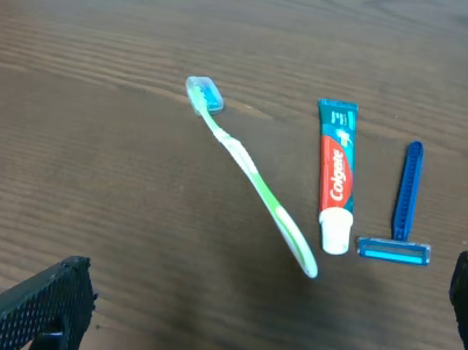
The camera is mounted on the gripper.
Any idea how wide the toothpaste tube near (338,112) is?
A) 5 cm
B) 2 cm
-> B
